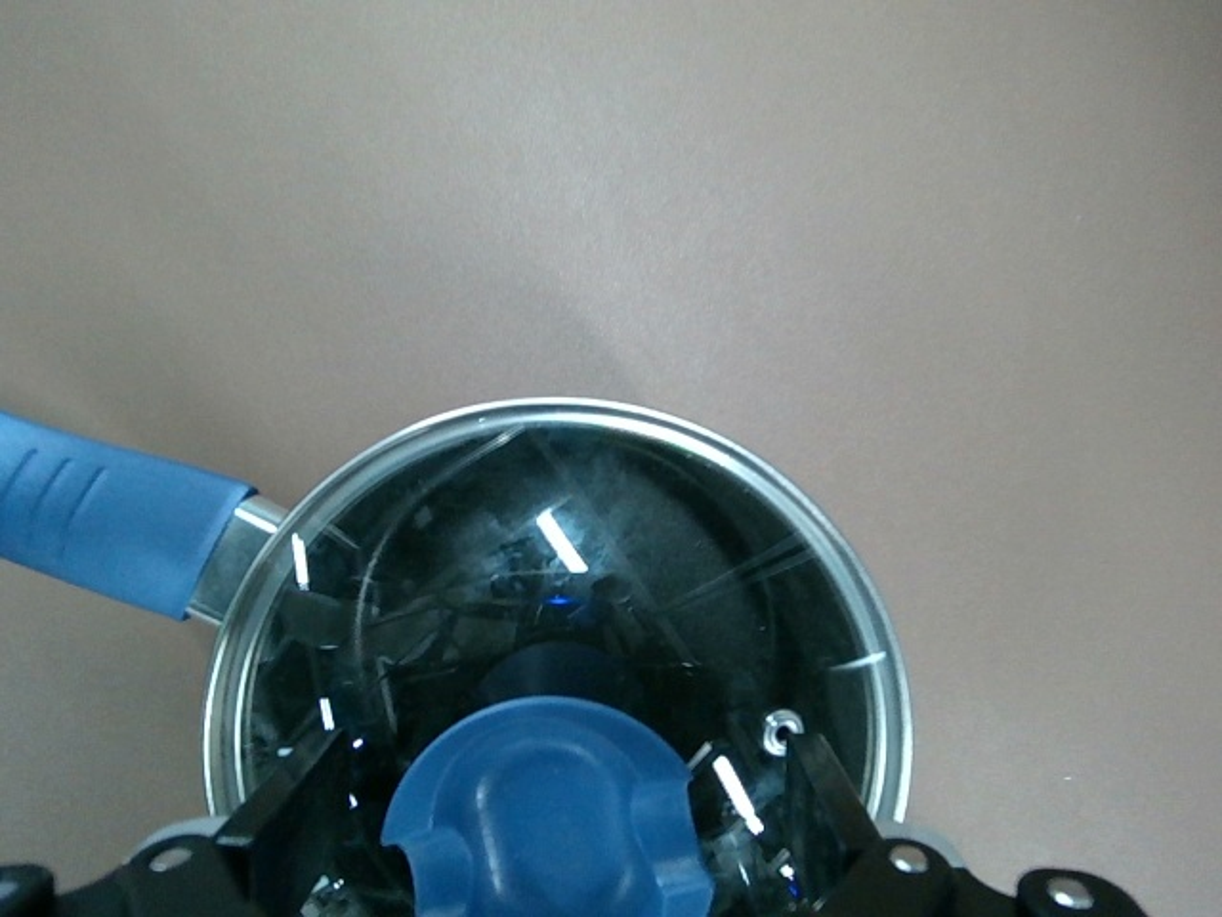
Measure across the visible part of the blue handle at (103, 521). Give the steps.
True span ≈ 3.5 cm
Edges: (83, 586), (127, 450)
Apparent span = √((127 − 83)² + (586 − 450)²) = 143 px
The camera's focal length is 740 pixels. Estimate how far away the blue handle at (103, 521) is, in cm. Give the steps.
Depth = focal length × true span ÷ apparent span = 740 × 3.5 ÷ 143 = 18.1 cm
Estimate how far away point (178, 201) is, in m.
0.25
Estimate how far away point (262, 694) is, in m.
0.19
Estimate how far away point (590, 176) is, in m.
0.26
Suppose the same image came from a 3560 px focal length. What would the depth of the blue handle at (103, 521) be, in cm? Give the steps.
Depth = focal length × true span ÷ apparent span = 3560 × 3.5 ÷ 143 = 87.1 cm
